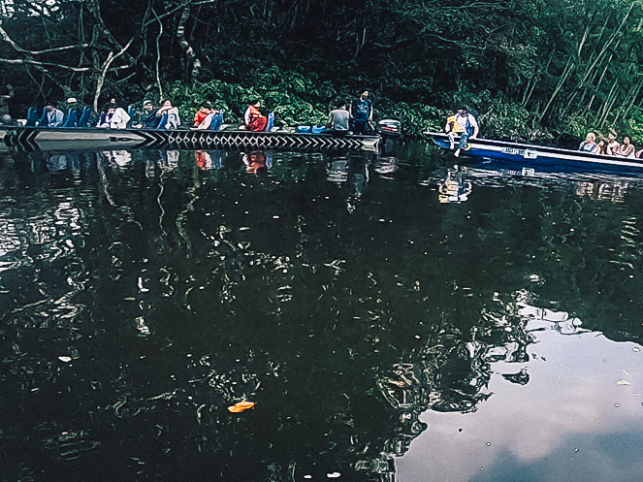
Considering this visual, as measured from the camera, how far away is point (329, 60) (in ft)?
106

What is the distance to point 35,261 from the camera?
7.28 meters

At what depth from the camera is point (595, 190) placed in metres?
15.9

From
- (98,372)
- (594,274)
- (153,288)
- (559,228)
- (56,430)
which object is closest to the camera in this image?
(56,430)

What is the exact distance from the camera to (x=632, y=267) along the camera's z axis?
8.34 meters

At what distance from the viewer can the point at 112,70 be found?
1043 inches

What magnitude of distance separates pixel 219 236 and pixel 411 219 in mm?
3384

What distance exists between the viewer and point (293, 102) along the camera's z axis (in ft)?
96.0

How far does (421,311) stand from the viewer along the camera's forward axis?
6298 mm

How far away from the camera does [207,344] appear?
17.3 ft

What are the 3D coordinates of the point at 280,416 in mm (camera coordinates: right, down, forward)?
(-272, 1173, 4286)

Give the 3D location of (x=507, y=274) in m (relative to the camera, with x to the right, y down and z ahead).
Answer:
(2.24, 0.41, 7.69)

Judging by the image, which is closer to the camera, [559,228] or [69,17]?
[559,228]

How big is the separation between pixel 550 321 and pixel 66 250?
18.3ft

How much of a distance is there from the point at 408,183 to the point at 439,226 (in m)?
5.06

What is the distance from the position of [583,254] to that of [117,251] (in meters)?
6.19

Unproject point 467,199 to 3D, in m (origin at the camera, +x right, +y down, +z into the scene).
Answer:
(2.97, -0.85, 12.94)

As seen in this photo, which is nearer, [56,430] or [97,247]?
[56,430]

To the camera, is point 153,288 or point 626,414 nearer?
point 626,414

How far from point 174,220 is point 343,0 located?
2499 cm

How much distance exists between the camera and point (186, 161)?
693 inches

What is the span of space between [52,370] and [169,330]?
3.51 ft

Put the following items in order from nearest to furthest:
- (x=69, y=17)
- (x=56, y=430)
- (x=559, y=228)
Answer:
(x=56, y=430) < (x=559, y=228) < (x=69, y=17)
